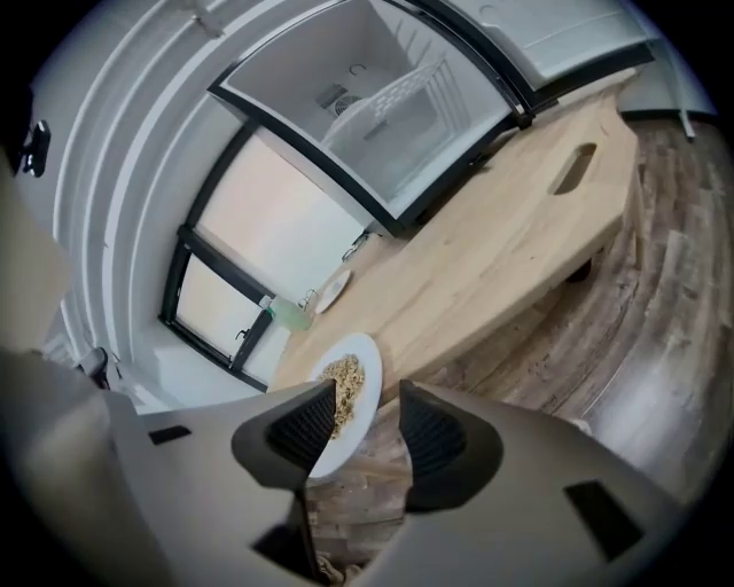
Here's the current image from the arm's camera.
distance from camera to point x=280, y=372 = 412 millimetres
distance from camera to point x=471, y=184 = 238 millimetres
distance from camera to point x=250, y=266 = 1052 millimetres
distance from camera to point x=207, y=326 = 1156 millimetres
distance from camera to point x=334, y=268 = 1116 millimetres
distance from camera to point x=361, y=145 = 367 millimetres
